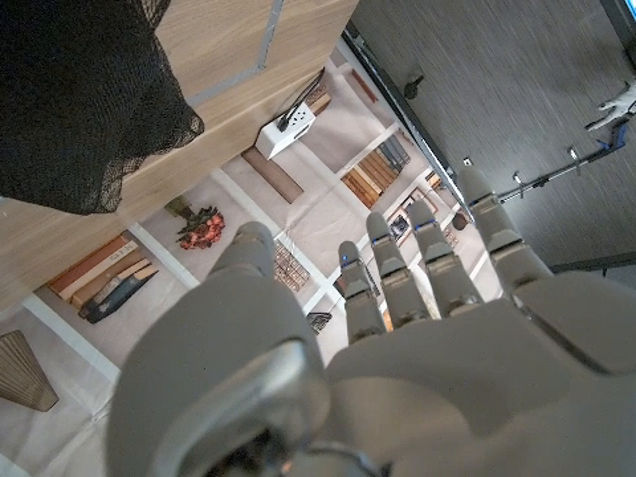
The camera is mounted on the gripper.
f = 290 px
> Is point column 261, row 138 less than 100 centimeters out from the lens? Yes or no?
yes
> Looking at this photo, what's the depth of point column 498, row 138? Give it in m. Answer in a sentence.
Measured from the camera, point column 498, row 138 is 1.640 meters away.
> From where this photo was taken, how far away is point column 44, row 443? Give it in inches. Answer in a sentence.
Looking through the camera, point column 44, row 443 is about 18.9 inches away.
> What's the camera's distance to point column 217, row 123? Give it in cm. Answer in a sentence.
The depth of point column 217, row 123 is 51.8 centimeters.
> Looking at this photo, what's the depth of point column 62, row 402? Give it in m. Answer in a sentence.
From the lens, point column 62, row 402 is about 0.497 meters away.
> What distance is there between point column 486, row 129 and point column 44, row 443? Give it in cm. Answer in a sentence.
As the crow flies, point column 486, row 129 to point column 44, row 443 is 203.4 centimeters.
